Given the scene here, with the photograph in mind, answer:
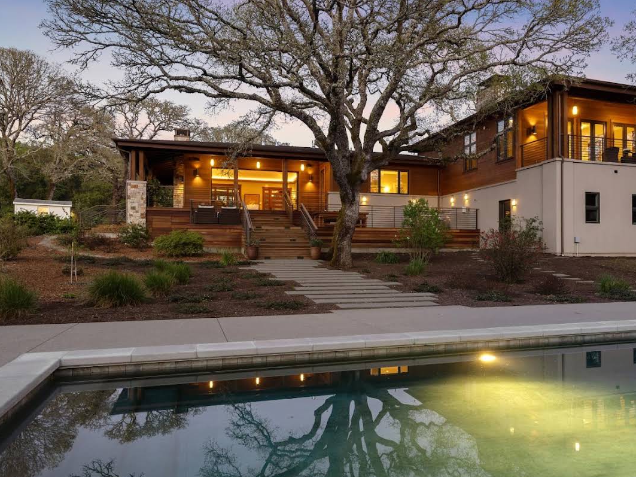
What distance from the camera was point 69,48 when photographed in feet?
39.2

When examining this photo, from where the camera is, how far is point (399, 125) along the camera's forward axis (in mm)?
14567

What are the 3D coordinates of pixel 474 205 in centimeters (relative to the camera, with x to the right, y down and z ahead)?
(759, -159, 2215)

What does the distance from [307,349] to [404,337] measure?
126 cm

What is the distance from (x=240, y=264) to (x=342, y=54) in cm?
713

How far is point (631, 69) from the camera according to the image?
14.5 metres

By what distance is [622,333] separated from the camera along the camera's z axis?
6.54 metres

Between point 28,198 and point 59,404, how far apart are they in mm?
34566

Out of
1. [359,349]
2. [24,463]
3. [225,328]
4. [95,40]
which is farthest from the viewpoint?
[95,40]

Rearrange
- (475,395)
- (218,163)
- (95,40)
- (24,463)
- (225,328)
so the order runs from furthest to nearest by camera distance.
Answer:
(218,163) → (95,40) → (225,328) → (475,395) → (24,463)

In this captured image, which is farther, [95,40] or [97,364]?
[95,40]

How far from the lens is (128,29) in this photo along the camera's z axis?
450 inches

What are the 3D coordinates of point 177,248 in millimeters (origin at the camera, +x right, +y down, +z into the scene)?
(-4725, 326, 16250)

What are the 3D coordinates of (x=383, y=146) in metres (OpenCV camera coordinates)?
(2.15, -3.00, 15.22)

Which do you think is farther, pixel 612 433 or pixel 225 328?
pixel 225 328

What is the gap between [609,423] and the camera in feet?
12.9

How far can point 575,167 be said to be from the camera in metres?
16.9

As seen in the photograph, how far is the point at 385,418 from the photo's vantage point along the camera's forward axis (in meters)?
4.26

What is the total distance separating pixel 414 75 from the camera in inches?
551

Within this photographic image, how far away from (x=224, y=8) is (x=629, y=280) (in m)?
13.2

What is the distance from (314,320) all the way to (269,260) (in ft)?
29.9

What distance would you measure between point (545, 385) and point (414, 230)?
36.9 feet

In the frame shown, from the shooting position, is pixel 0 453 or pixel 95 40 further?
pixel 95 40
